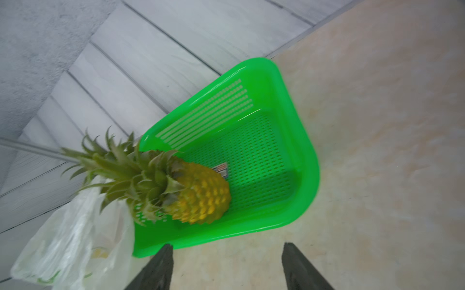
With respect to the fingers, the pineapple is located on the left.
Measured at the fingertips, my distance to the green perforated basket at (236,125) is 11.7 inches.
The axial distance from the jaws to the pineapple is 4.0 inches.
